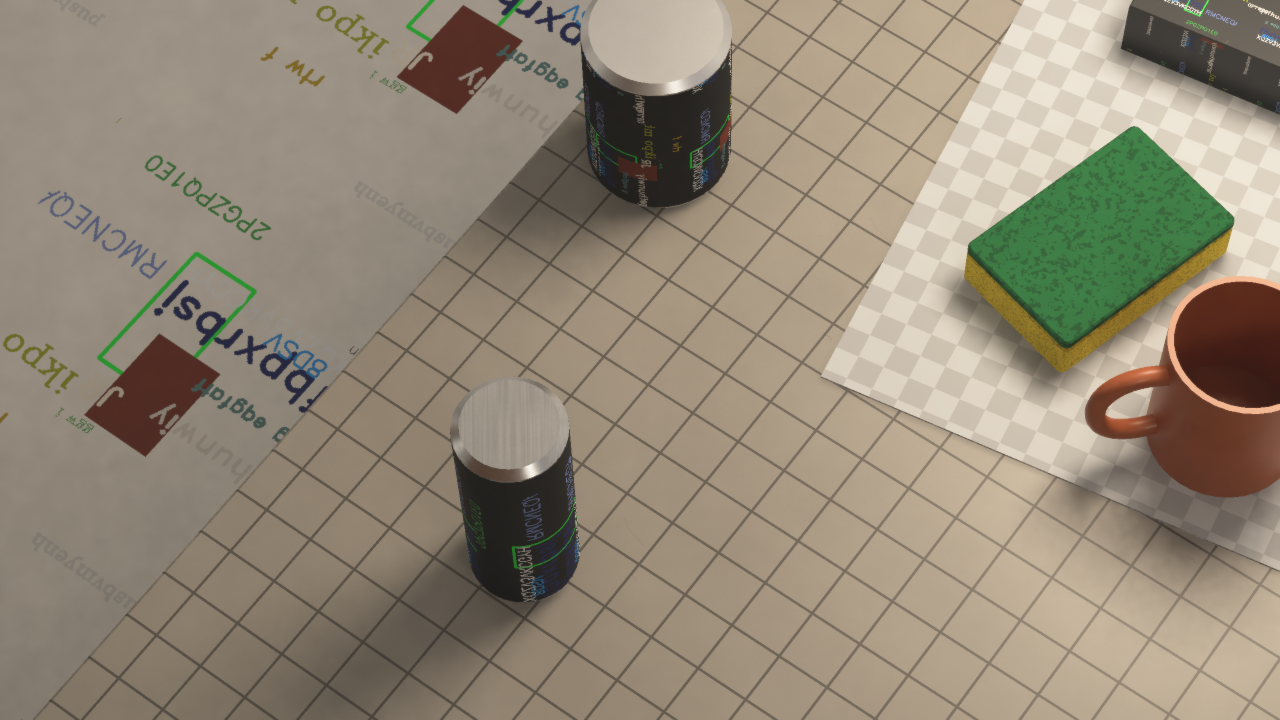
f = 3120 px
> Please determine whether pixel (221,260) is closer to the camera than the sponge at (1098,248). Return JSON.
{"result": false}
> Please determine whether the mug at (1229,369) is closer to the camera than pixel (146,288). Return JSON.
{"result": true}
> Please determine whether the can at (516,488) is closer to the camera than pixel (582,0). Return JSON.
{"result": true}
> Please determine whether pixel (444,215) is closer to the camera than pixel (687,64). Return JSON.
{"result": false}
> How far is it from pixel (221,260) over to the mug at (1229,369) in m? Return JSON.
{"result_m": 1.17}
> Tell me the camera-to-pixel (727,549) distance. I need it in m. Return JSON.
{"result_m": 1.50}
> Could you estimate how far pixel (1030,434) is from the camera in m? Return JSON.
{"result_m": 1.52}
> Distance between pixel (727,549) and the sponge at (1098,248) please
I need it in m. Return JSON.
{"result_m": 0.24}
